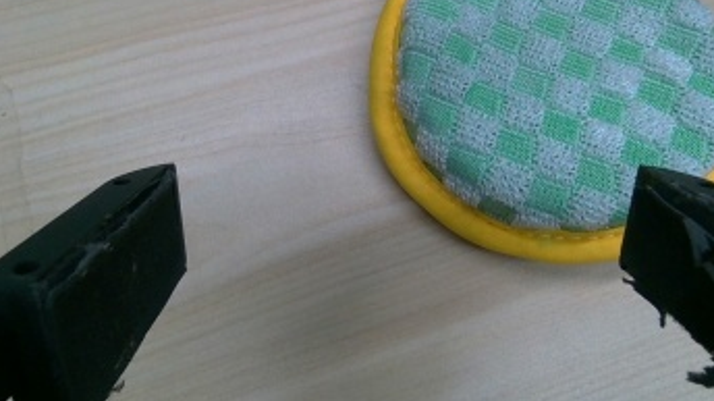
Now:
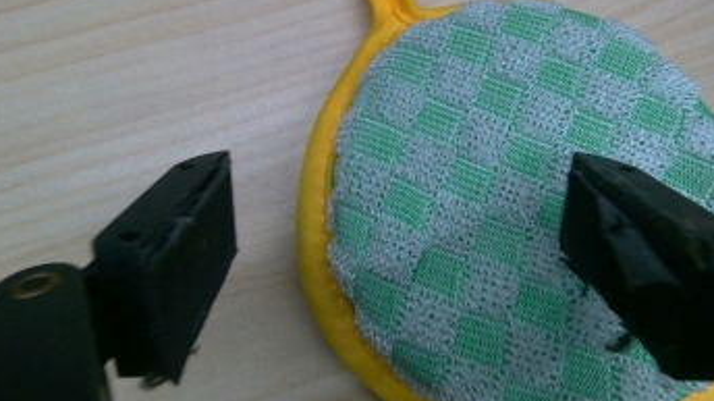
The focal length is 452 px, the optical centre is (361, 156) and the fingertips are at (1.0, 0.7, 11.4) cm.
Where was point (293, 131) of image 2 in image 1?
[362, 25]
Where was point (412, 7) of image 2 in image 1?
out of view
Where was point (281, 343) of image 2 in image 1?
[347, 180]
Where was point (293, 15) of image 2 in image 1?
out of view
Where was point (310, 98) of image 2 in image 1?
[375, 0]
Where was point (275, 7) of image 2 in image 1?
out of view
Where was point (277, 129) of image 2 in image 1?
[349, 22]
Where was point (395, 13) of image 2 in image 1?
out of view
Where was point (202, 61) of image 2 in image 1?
out of view
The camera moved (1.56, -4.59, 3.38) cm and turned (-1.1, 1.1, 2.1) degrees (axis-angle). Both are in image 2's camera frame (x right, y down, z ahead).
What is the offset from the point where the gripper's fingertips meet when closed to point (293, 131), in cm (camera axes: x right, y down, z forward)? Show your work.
Same point in image 1: (362, 25)
Lens distortion: small
Without the rotation = (362, 25) rotated by (1.1, -1.1, -2.1) degrees = (348, 16)
Parallax in y = 16 − 131 = -115 px
Pixels from centre = 16 − 156 = -140 px
Depth = (focal length × move down − pixels from centre × move ahead) / parallax = (452 × (-4.59) − (-140) × 3.38) / (-115) = (-2074.68 − (-473.2)) / (-115) = -1601.48 / (-115) = 13.9 cm
Right of the camera = (x − centre x) × depth / focal length = (293 − 361) × 13.9 / 452 = -2.1 cm
Down from the camera = (y − centre y) × depth / focal length = (131 − 156) × 13.9 / 452 = -0.8 cm
From the fingertips = (right, down, depth) − fingertips = (-2.1, -0.8, 13.9) − (1.0, 0.7, 11.4) = (-3.1, -1.5, 2.5) cm
Would the fingertips close on that exact spot? no
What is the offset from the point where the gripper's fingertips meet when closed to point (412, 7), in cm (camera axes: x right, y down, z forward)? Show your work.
Same point in image 1: out of view, so can't triangulate
Estimated depth ≈ 13.2 cm
Right of the camera = (x − centre x) × depth / focal length = (412 − 361) × 13.2 / 452 = 1.5 cm
Down from the camera = (y − centre y) × depth / focal length = (7 − 156) × 13.2 / 452 = -4.4 cm
From the fingertips = (right, down, depth) − fingertips = (1.5, -4.4, 13.2) − (1.0, 0.7, 11.4) = (0.5, -5.1, 1.8) cm
Would the fingertips close on that exact spot? no
